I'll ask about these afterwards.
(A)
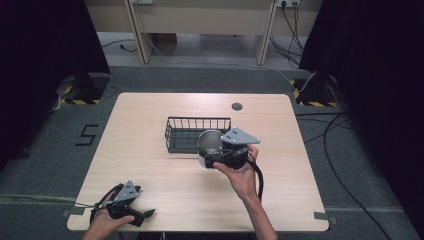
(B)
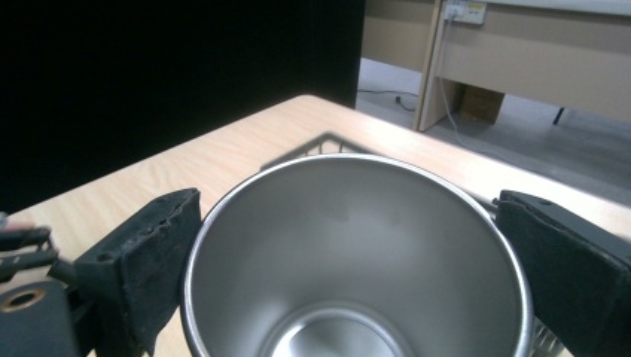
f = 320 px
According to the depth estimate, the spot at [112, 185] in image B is 44cm from the camera.
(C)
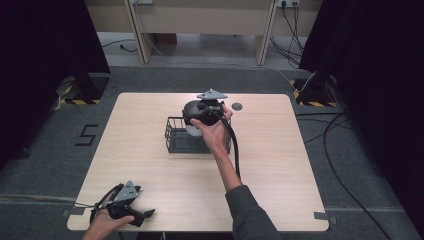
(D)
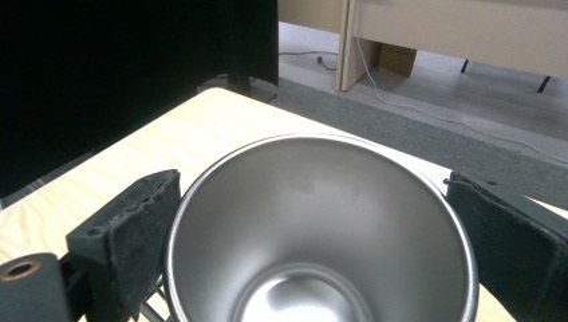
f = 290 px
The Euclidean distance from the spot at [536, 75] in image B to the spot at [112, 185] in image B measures 159cm.
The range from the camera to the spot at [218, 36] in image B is 94cm.
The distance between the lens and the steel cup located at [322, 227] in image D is 10cm.
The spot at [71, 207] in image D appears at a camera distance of 35cm.
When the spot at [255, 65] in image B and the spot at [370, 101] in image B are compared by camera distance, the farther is the spot at [370, 101] in image B.
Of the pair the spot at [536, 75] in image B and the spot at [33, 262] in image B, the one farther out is the spot at [536, 75] in image B.
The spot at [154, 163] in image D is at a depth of 40cm.
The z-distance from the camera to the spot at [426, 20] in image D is 130cm.
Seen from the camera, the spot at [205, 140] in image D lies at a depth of 43cm.
